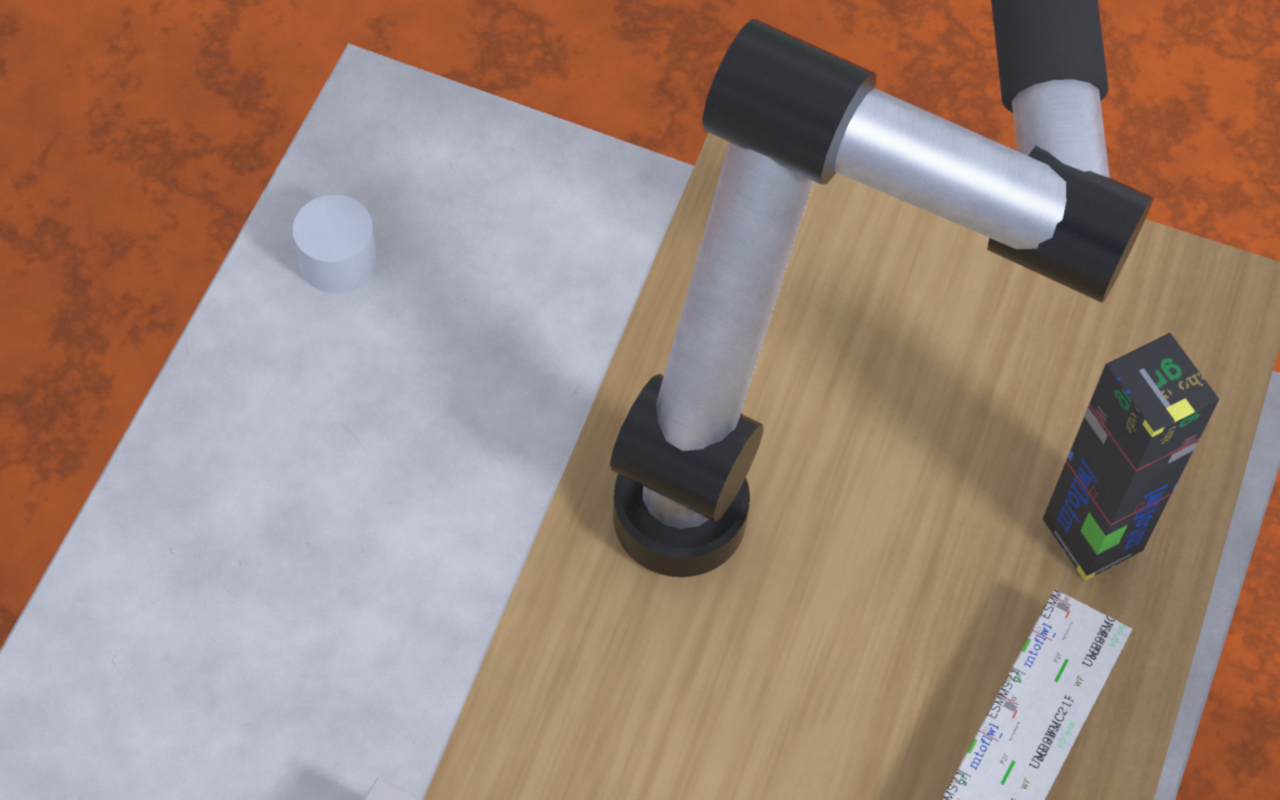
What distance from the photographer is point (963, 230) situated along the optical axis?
152.2 cm

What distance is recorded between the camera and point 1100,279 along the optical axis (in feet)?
4.003

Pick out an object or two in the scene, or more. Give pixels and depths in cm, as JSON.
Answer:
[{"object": "cylinder", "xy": [334, 243], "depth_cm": 146.2}]

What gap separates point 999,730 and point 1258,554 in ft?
3.784

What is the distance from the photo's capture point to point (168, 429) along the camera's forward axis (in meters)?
1.441

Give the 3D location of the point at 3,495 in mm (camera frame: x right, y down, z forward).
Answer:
(-620, 93, 2393)

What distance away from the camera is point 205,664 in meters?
1.372

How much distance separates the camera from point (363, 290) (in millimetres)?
1490

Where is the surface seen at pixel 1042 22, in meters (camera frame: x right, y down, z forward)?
(0.206, -0.193, 1.254)

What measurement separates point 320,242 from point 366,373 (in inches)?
3.25

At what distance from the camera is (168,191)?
256.4 centimetres

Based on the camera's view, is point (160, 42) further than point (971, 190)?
Yes

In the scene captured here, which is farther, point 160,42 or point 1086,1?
point 160,42

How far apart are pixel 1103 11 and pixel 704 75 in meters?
0.453

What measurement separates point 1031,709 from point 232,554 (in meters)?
0.458

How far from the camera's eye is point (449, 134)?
1.545 metres

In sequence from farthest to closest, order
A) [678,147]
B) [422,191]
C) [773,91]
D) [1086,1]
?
[678,147] > [422,191] > [1086,1] > [773,91]

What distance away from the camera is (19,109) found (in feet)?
8.553
